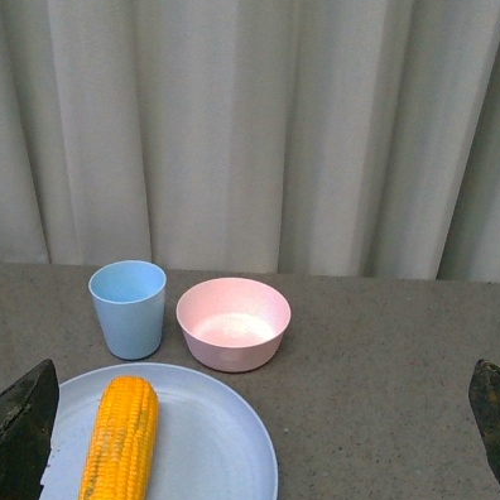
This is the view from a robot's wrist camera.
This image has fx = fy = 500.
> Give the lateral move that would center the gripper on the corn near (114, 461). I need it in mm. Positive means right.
-80
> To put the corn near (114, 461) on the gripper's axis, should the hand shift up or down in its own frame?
down
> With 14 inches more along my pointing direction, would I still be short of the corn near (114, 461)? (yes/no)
No.
